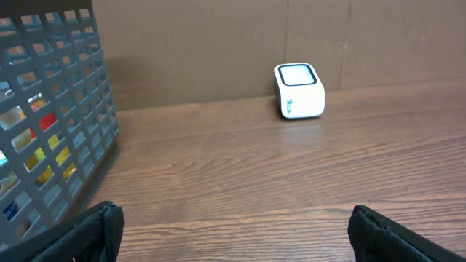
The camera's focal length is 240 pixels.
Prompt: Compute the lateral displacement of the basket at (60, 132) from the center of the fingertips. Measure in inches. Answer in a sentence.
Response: The left-right offset of the basket with respect to the end effector is 7.9 inches left.

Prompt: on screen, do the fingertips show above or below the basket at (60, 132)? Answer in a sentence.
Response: The fingertips appear below the basket at (60, 132) in the shot.

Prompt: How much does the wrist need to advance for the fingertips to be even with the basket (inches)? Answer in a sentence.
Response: The axial distance from the jaws to the basket is 6.8 inches.

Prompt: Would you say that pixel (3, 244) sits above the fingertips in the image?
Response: No.

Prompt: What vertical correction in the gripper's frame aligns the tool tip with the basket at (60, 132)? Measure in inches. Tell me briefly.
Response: The gripper should go 1.9 inches down.

